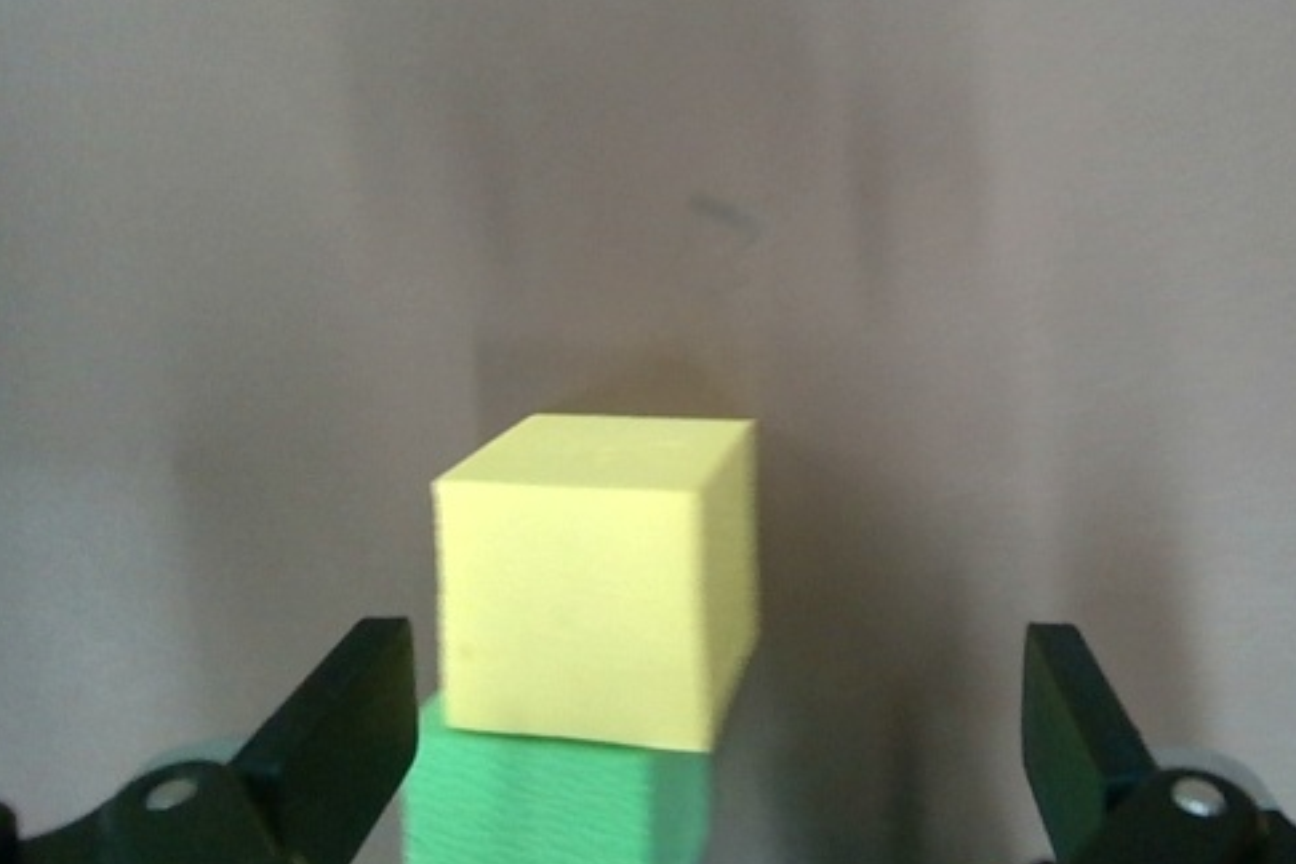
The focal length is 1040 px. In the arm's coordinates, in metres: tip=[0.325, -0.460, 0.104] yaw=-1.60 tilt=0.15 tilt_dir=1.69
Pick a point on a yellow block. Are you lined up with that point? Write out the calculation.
Yellow block: pixel (596, 534)
Spot straight below the gripper: (810, 476)
Error right in the image ≈ -0.039 m
Error up in the image ≈ 0.004 m
Image right, in the arm's axes = (cos(yaw), sin(yaw)) = (cos(-1.60), sin(-1.60)) = (-0.029, -1.000)
Image up, in the arm's axes = (-sin(yaw), cos(yaw)) = (1.000, -0.029)
Move = error right × image right + error up × image up = -0.039 × (-0.029, -1.000) + 0.004 × (1.000, -0.029) = (0.005, 0.039) m
New position = tip + move = (0.325, -0.460) + (0.005, 0.039) = (0.330, -0.421) m
Length of the move = √(0.005² + 0.039²) = 0.039 m
Lined up (within 0.02 m)? 0.039 ≥ 0.02, so no
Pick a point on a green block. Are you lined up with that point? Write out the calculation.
Green block: pixel (524, 828)
Spot straight below the gripper: (810, 476)
Error right in the image ≈ -0.058 m
Error up in the image ≈ -0.066 m
Image right, in the arm's axes = (cos(yaw), sin(yaw)) = (cos(-1.60), sin(-1.60)) = (-0.029, -1.000)
Image up, in the arm's axes = (-sin(yaw), cos(yaw)) = (1.000, -0.029)
Move = error right × image right + error up × image up = -0.058 × (-0.029, -1.000) + (-0.066) × (1.000, -0.029) = (-0.064, 0.060) m
New position = tip + move = (0.325, -0.460) + (-0.064, 0.060) = (0.261, -0.400) m
Length of the move = √((-0.064)² + 0.060²) = 0.088 m
Lined up (within 0.02 m)? 0.088 ≥ 0.02, so no
